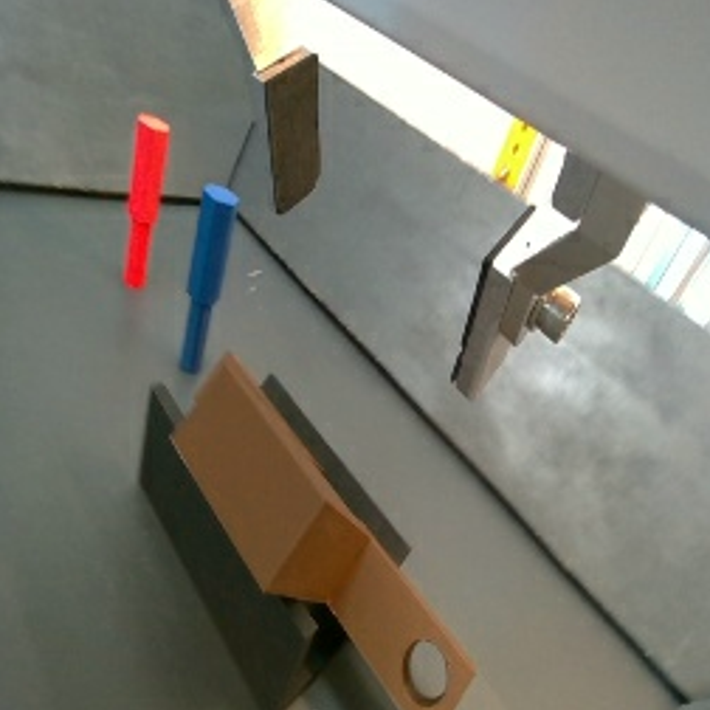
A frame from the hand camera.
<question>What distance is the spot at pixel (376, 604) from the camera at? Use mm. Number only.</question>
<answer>196</answer>
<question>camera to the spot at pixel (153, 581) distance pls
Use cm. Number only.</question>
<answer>20.3</answer>
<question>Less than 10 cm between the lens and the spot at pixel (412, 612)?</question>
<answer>no</answer>
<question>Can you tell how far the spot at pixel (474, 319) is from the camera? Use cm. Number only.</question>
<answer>11.4</answer>
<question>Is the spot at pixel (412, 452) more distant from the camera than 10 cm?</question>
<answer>yes</answer>
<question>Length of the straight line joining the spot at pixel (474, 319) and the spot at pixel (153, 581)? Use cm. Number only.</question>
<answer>17.6</answer>
